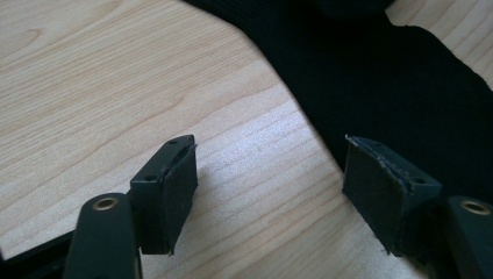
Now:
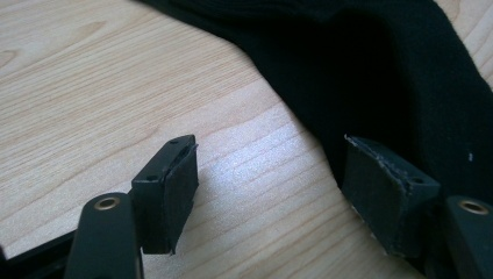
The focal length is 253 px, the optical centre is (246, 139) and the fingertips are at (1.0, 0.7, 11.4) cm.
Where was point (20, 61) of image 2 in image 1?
[44, 39]
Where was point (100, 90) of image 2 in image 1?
[124, 64]
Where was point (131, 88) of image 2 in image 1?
[154, 62]
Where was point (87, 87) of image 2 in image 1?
[111, 62]
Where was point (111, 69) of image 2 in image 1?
[132, 44]
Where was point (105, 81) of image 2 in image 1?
[127, 56]
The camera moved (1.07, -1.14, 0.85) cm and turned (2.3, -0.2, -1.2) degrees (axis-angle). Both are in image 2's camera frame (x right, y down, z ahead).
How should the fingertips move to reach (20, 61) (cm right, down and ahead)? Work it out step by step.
Match in image 1: (44, 39)
Lens distortion: small
With the camera's turn undone = (44, 39) rotated by (-2.3, 0.2, 1.2) degrees = (50, 47)
Disparity in x = 50 − 20 = 30 px
Pixels from centre = 50 − 246 = -196 px
Depth = (focal length × move right − pixels from centre × move ahead) ÷ disparity = (253 × 1.07 − (-196) × 0.85) ÷ 30 = (270.71 − (-166.6)) ÷ 30 = 437.31 ÷ 30 = 14.6 cm
Right of the camera ≈ -13.2 cm
Down from the camera ≈ -4.6 cm
Offset = (right, down, depth) − fingertips = (-13.2, -4.6, 14.6) − (1.0, 0.7, 11.4) = (-14.2, -5.3, 3.2) cm
Would the fingertips close on that exact spot? no
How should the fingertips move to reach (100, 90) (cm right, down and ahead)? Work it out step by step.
Match in image 1: (124, 64)
Lens distortion: small
With the camera's turn undone = (124, 64) rotated by (-2.3, 0.2, 1.2) degrees = (128, 73)
Disparity in x = 128 − 100 = 28 px
Pixels from centre = 128 − 246 = -118 px
Depth = (focal length × move right − pixels from centre × move ahead) ÷ disparity = (253 × 1.07 − (-118) × 0.85) ÷ 28 = (270.71 − (-100.3)) ÷ 28 = 371.01 ÷ 28 = 13.3 cm
Right of the camera = (x − centre x) × depth ÷ focal length = (100 − 246) × 13.3 ÷ 253 = -7.7 cm
Down from the camera = (y − centre y) × depth ÷ focal length = (90 − 139) × 13.3 ÷ 253 = -2.6 cm
Offset = (right, down, depth) − fingertips = (-7.7, -2.6, 13.3) − (1.0, 0.7, 11.4) = (-8.7, -3.3, 1.9) cm
Would the fingertips close on that exact spot? no
